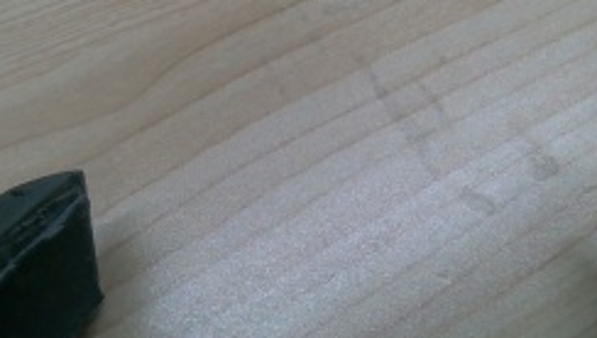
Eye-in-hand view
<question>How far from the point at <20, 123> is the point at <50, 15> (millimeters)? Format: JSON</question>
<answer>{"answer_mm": 29}</answer>
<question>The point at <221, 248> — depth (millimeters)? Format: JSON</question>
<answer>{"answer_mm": 102}</answer>
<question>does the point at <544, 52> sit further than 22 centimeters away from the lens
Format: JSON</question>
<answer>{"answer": false}</answer>
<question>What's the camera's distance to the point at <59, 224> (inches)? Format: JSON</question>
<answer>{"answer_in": 2.9}</answer>
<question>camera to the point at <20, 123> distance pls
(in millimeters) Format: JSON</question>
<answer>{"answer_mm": 112}</answer>
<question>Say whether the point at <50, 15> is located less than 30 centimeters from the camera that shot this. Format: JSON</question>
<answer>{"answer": true}</answer>
